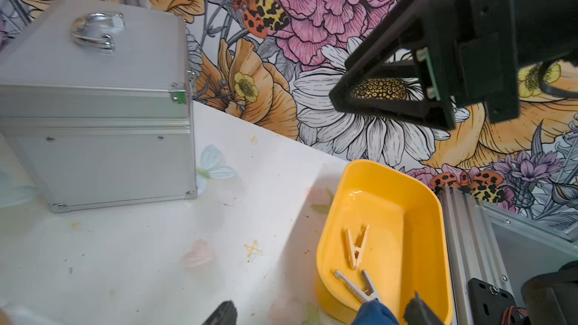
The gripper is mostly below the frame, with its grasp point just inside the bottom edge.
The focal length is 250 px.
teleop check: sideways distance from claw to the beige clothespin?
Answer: 4.5 cm to the right
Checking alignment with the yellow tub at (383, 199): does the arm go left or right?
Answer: Right
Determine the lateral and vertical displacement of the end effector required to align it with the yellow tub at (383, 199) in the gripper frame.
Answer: 10.9 cm to the right, 16.1 cm down
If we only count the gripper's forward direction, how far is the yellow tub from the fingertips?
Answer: Approx. 33.4 cm
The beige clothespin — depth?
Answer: Approx. 36.5 cm
